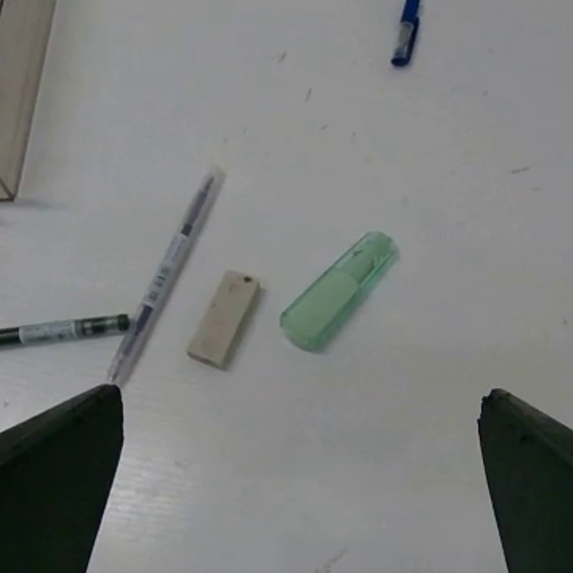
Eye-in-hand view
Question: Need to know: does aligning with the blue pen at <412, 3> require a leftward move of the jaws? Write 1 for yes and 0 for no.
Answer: 0

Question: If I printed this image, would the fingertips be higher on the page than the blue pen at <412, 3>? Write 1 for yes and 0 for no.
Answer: 0.

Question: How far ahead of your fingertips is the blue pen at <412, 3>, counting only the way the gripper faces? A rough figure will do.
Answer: Roughly 37 centimeters ahead of the tips.

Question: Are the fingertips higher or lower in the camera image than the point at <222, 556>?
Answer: In the camera image, the fingertips appear higher than the point at <222, 556>.

